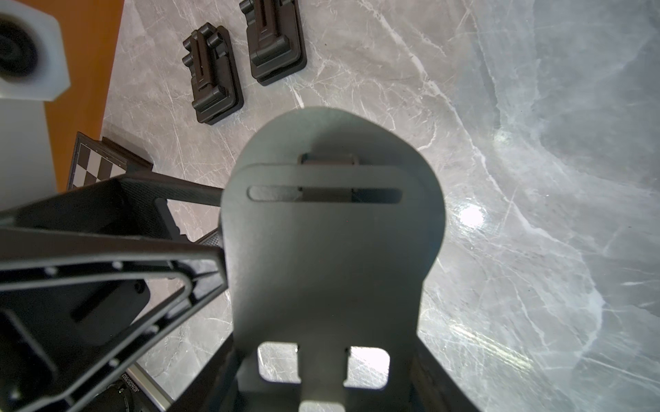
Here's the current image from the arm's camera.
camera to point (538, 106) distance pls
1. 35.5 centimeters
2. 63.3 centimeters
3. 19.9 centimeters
3
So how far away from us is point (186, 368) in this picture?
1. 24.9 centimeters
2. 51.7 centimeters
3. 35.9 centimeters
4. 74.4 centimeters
3
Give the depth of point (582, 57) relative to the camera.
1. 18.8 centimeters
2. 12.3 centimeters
1
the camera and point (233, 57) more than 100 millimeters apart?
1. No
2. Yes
2
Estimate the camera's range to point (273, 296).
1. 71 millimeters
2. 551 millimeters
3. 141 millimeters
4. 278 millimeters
1
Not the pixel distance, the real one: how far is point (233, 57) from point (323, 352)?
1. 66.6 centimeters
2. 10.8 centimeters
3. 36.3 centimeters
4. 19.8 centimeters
3
